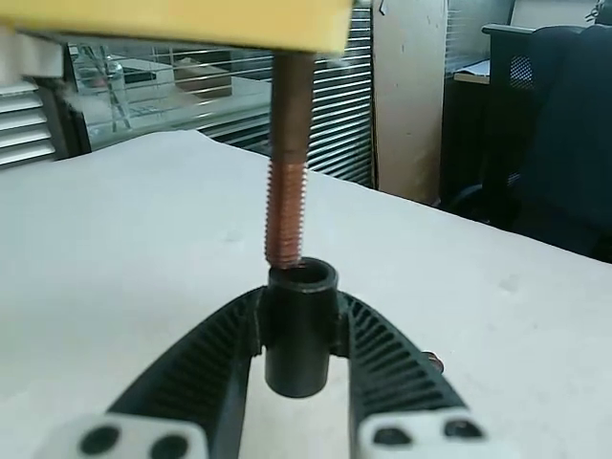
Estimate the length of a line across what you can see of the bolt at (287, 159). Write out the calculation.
True size ≈ 1.0 cm
Edge pixels: (270, 159), (306, 161)
Size in pixels = sqrt((306 - 270)^2 + (161 - 159)^2) = 36 px
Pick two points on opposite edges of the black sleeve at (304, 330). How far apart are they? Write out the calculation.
True size ≈ 4.2 cm
Edge pixels: (297, 265), (311, 395)
Size in pixels = sqrt((311 - 297)^2 + (395 - 265)^2) = 131 px
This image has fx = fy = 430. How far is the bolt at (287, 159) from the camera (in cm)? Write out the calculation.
Distance = focal length * true size / size in pixels = 430 * 1.0 / 36 = 11.9 cm
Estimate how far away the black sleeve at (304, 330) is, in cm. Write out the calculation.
Distance = focal length * true size / size in pixels = 430 * 4.2 / 131 = 13.8 cm
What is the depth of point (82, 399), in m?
0.259
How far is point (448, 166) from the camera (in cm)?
187.9
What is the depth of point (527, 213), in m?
0.510
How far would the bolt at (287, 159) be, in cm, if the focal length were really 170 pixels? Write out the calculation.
Distance = focal length * true size / size in pixels = 170 * 1.0 / 36 = 4.7 cm
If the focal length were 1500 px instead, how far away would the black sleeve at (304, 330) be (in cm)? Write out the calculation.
Distance = focal length * true size / size in pixels = 1500 * 4.2 / 131 = 48.1 cm
